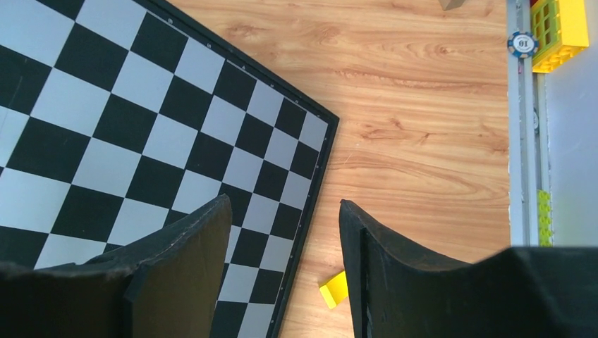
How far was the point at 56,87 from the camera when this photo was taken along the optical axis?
0.202 m

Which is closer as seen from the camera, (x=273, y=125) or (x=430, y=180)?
(x=273, y=125)

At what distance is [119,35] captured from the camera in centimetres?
22.3

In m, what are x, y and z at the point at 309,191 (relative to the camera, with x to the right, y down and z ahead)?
(0.016, 0.028, 0.350)

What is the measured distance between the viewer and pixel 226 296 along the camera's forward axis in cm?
29.0

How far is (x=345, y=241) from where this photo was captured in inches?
4.85

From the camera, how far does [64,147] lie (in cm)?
20.7

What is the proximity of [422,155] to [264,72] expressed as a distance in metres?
0.218

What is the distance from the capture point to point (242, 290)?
0.992 feet

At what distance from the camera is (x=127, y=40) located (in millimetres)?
227

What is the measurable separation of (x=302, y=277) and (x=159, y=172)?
0.201 m

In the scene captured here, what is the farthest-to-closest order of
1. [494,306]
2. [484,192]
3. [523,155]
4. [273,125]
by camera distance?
[523,155] → [484,192] → [273,125] → [494,306]

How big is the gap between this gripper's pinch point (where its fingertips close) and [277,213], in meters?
0.178

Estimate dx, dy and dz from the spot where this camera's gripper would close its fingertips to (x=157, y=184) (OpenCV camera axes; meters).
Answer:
(-0.107, -0.004, 0.097)

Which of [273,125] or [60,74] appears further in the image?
[273,125]

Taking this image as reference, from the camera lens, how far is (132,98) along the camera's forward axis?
0.759 feet

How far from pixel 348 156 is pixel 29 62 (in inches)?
12.02

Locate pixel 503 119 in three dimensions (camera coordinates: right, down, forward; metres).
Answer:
(0.265, -0.061, 0.382)

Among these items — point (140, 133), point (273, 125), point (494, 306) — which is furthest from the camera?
point (273, 125)

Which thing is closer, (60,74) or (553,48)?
(60,74)

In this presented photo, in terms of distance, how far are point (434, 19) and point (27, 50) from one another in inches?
17.51

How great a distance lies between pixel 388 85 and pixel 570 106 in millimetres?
238

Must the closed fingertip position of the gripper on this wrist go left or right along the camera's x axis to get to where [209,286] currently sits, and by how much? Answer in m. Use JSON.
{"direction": "left", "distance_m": 0.026}

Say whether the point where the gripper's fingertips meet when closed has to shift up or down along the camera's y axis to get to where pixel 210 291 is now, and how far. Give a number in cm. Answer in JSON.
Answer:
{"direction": "down", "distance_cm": 2.8}

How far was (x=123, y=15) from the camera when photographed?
0.224 metres

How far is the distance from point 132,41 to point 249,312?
0.882 ft

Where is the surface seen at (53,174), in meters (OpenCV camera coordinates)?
(-0.165, 0.005, 0.204)
